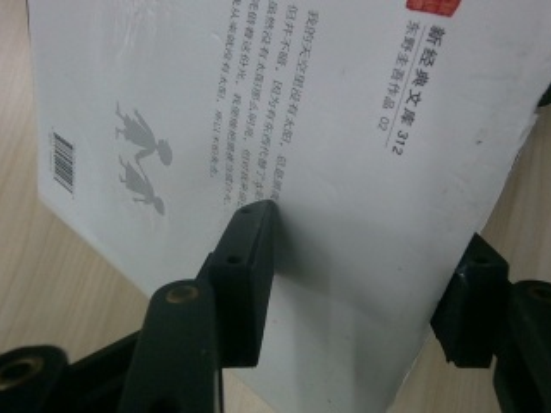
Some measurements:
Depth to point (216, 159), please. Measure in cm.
12.3
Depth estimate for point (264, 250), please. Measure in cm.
9.0
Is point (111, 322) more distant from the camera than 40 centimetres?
Nope.
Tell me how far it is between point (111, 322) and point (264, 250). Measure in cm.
17.8
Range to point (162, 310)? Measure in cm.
6.7
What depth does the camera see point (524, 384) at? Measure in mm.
62
